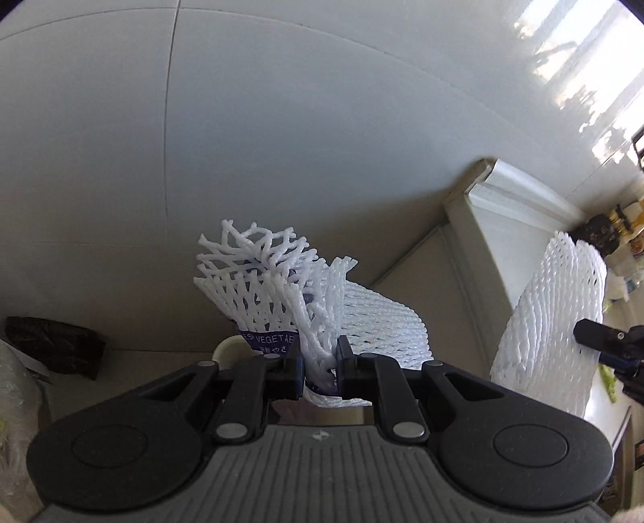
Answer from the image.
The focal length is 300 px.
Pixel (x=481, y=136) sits 23.5 centimetres from the camera.
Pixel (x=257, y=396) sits 7.2 centimetres from the camera.
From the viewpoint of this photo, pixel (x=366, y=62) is 16.2 centimetres away.
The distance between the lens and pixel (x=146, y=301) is 39.9 centimetres.
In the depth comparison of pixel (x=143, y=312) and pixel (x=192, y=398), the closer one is pixel (x=192, y=398).
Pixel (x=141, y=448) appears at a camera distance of 4.6 centimetres.
